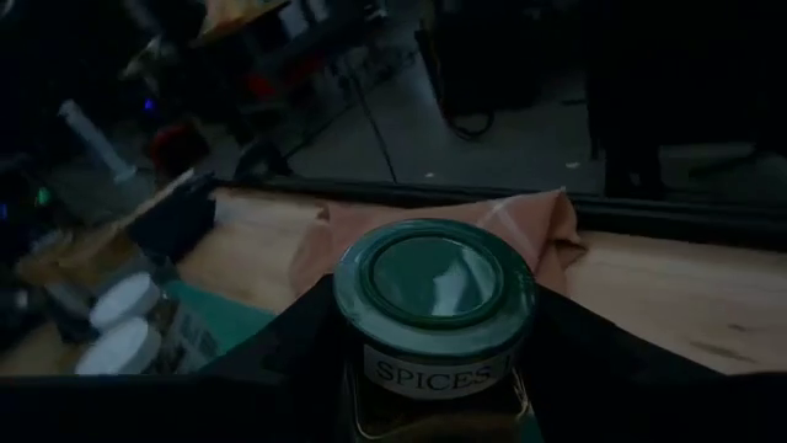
Prompt: If I crop a thin strip at a time from the left side, which of the lid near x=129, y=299 or the green-lidded jar stays in the picture longer?
Response: the green-lidded jar

Prompt: If the camera's view of one object were obstructed by the other after lining them up, which would be doing the obstructing, the lid or the green-lidded jar?
Response: the green-lidded jar

Prompt: Consider two statements: the green-lidded jar is to the right of the lid, and the green-lidded jar is to the left of the lid. Which statement fails, the second claim or the first claim?
Response: the second claim

Prompt: Flicking between left and right images of a stereo camera here, which would appear to jump more: the green-lidded jar or the lid?
Response: the green-lidded jar

